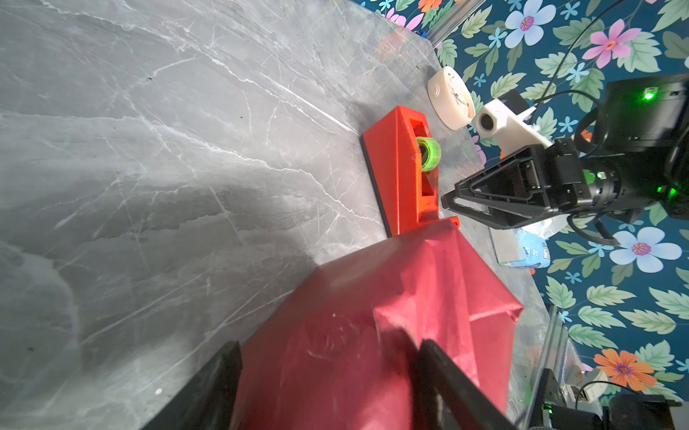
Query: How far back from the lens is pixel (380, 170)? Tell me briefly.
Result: Pixel (380, 170) has a depth from the camera of 30.2cm.
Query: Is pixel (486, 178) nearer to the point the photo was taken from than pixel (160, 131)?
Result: no
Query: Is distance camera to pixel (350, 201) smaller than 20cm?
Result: no
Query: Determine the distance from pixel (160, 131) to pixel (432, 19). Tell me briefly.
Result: Pixel (160, 131) and pixel (432, 19) sit about 71.2cm from each other.
